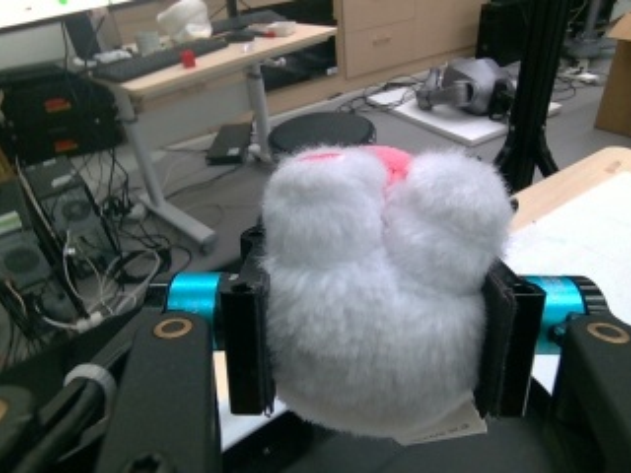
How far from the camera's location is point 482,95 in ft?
7.06

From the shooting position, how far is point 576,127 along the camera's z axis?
2.17 metres

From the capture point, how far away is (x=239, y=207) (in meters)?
1.79

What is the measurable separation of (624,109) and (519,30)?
1153mm

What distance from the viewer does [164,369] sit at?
6.1cm

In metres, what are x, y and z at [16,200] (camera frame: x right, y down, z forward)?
(-0.887, -0.109, 1.268)

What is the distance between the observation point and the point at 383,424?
0.08 meters

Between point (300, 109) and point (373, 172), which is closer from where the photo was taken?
point (373, 172)

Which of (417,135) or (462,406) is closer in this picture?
(462,406)

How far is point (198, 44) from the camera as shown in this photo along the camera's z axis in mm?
1406

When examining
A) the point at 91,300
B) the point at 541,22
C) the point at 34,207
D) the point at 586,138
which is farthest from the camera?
the point at 586,138

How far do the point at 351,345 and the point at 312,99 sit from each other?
279.2cm

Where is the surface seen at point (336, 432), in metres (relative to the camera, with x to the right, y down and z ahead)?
(0.015, 0.144, 0.312)

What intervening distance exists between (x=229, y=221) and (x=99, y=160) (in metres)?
1.07

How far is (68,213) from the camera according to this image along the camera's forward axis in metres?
1.37

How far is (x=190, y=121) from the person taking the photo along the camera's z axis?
1.72 metres

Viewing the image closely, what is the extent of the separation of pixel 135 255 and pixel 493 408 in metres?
1.62

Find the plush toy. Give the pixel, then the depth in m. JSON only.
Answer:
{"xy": [383, 296], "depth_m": 0.077}
